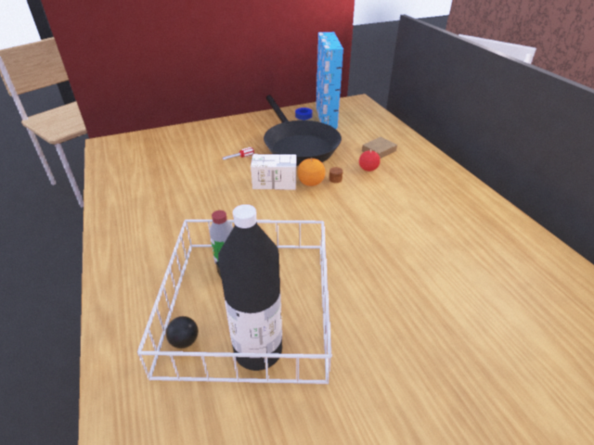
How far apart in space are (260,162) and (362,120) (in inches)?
20.99

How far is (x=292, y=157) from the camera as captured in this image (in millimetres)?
1122

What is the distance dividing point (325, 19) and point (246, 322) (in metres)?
1.347

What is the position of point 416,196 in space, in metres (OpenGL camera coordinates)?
(0.318, 0.070, -1.107)

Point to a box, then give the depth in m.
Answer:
(380, 146), 1.267 m

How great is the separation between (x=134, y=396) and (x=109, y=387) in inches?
1.94

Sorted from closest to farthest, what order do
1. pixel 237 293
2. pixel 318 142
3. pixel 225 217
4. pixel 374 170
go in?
pixel 237 293
pixel 225 217
pixel 374 170
pixel 318 142

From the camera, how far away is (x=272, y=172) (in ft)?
3.597

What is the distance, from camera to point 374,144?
1280 millimetres

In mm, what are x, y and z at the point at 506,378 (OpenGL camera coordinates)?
(351, -262, -699)

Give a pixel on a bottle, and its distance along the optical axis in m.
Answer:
[251,290], 0.578 m

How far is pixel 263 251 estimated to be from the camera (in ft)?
1.846

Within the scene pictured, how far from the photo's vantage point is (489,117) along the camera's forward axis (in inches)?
48.68

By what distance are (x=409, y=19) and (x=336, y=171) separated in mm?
729

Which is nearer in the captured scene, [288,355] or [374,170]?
[288,355]

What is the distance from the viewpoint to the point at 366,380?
69.4 cm

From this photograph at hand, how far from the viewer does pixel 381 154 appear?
1249mm

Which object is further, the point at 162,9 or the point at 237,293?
the point at 162,9

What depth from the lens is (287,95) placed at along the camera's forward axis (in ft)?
5.617
